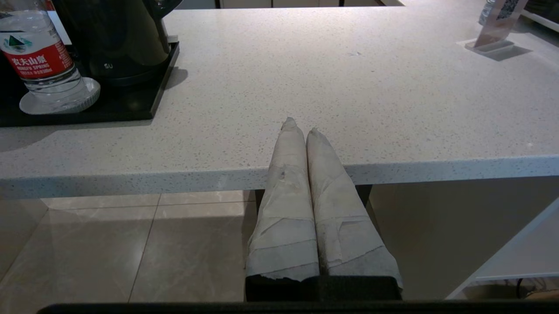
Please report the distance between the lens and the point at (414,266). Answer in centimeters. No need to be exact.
87 cm
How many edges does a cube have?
A cube has twelve edges.
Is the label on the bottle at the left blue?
No, the bottle's label is mostly red.
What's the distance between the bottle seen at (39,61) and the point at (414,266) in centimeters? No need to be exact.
100 cm
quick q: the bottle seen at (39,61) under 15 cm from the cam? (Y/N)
N
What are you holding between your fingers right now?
Nothing
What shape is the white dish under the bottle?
Round
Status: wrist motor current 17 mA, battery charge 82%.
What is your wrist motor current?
My wrist motor current is 17 mA.
